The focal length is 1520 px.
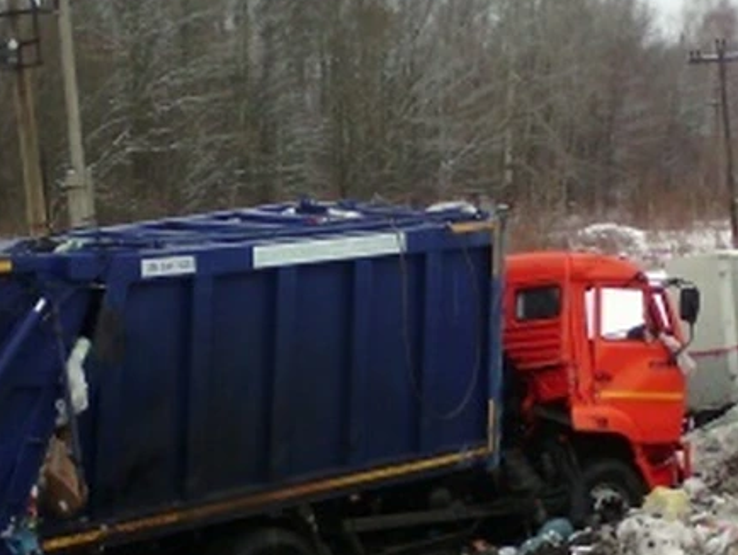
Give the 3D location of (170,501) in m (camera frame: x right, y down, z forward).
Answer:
(-1.01, 1.14, 7.65)

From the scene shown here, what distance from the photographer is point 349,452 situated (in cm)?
857

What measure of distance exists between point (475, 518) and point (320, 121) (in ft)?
109

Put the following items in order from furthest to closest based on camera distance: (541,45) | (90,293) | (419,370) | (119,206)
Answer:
(541,45)
(119,206)
(419,370)
(90,293)

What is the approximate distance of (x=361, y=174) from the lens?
41760mm

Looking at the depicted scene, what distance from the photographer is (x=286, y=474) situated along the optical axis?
8199 millimetres

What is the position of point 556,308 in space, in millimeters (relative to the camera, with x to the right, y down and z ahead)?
(1254, 213, 10214)

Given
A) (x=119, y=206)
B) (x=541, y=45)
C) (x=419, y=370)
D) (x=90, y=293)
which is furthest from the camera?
(x=541, y=45)

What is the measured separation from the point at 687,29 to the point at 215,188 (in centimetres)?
4444

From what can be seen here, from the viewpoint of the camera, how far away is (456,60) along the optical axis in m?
47.1

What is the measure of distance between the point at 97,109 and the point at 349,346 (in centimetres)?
3032

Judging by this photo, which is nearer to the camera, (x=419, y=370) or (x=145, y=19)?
(x=419, y=370)

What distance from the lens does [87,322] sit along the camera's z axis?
708cm

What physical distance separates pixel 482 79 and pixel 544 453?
4023 cm

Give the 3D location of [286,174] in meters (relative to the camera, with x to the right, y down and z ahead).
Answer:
(-2.20, -2.72, 40.79)

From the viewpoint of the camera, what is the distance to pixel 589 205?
178ft

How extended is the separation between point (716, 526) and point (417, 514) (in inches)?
74.4

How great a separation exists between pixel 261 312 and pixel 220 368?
387 mm

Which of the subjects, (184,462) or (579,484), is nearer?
(184,462)

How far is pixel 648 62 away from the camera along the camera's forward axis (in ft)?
202

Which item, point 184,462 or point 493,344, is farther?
point 493,344

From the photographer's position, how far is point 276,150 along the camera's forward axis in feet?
135

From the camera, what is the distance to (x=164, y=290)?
743cm
